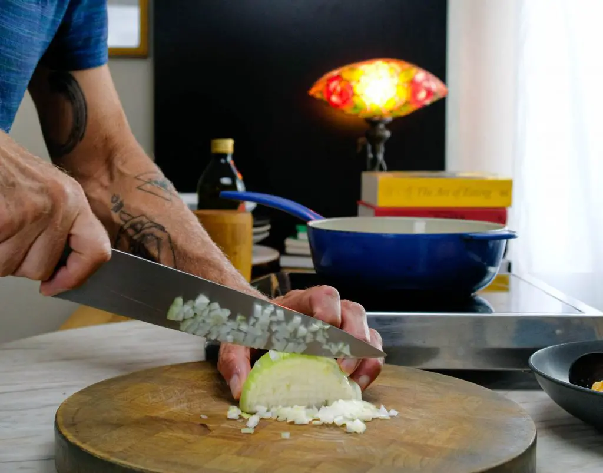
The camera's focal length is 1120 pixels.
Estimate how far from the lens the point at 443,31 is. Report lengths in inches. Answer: 87.6 inches
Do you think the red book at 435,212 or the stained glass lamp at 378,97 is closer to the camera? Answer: The red book
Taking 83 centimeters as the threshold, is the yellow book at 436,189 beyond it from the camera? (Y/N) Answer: Y
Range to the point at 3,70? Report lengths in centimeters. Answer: 128.5 centimeters
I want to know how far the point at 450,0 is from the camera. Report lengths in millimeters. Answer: 2218 millimeters
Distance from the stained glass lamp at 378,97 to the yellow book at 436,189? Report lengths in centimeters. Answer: 43.5 centimeters
